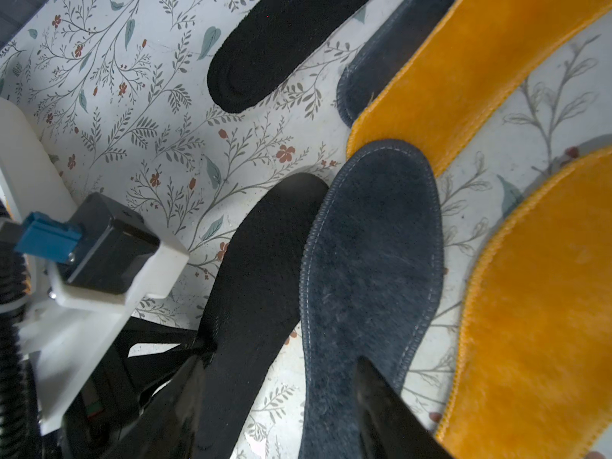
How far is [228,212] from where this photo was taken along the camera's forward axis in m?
0.214

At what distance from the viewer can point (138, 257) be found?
0.100 metres

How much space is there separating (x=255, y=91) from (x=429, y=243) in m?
0.164

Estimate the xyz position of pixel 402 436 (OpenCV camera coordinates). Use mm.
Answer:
(24, 49, 69)

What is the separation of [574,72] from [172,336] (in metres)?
0.279

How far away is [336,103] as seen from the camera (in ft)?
0.633

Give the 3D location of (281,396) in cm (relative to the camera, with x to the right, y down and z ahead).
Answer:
(-1.9, 11.5, 19.1)

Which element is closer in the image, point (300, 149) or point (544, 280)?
point (544, 280)

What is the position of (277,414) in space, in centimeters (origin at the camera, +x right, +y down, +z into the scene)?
(-2.2, 12.7, 19.1)

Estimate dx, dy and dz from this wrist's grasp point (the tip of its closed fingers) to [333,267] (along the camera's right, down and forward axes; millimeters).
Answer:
(26, -25, 79)

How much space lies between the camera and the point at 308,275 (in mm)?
178

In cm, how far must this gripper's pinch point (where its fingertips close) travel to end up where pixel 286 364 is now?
10.6

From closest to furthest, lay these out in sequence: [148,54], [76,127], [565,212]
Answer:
[565,212]
[148,54]
[76,127]

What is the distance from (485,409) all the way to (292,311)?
0.115 metres

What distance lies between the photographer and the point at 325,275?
0.176 metres

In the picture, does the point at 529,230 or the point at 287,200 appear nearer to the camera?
the point at 529,230

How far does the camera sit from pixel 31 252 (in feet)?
0.279

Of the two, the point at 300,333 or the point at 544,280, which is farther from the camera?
the point at 300,333

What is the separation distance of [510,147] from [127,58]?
1.167ft

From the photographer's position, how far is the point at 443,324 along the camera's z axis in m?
0.164

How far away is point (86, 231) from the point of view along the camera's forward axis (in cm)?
9.5

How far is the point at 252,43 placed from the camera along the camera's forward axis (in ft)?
0.677

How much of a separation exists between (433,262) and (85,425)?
0.190 meters

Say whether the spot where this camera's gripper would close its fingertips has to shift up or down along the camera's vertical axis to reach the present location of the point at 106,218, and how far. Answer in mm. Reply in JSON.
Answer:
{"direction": "up", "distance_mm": 53}

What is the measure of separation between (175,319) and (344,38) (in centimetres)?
25.7

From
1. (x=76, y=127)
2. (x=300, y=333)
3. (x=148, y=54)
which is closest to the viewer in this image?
(x=300, y=333)

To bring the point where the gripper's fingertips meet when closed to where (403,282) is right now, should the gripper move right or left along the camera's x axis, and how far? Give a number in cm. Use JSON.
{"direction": "right", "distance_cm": 6.7}
